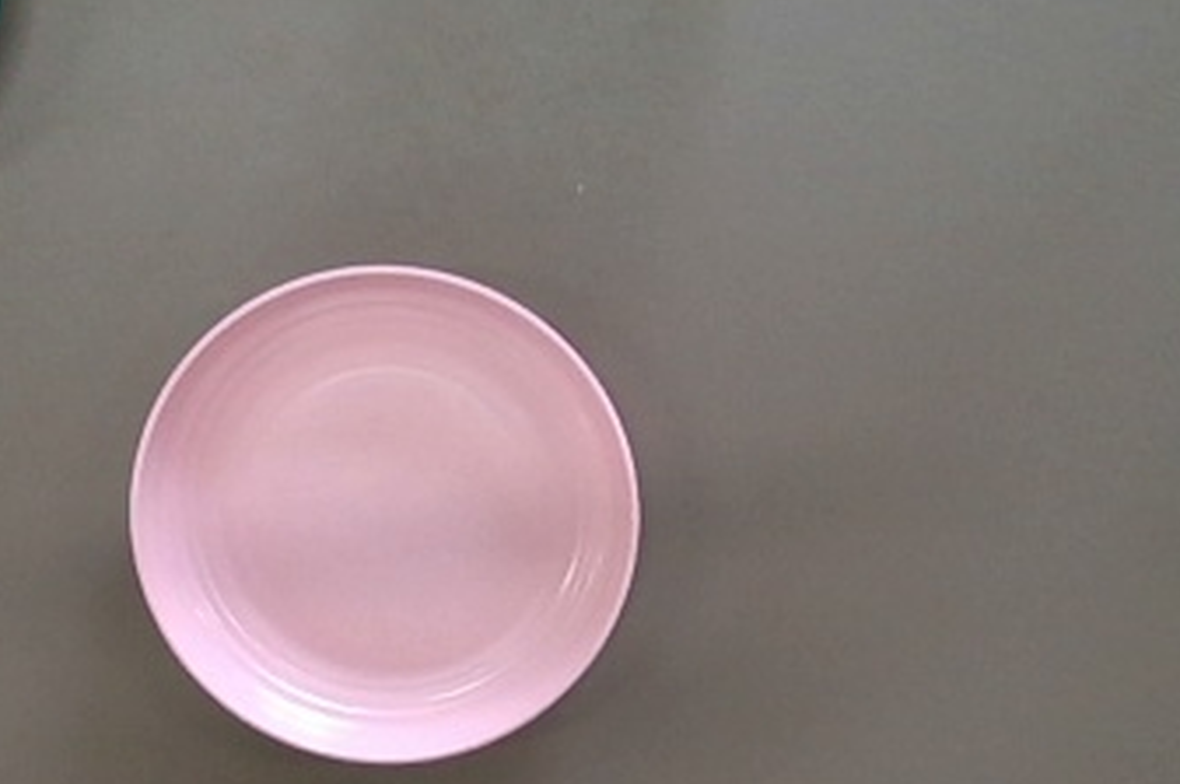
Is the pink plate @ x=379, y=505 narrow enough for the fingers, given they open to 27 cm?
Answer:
Yes
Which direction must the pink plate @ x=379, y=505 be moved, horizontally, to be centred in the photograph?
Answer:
right
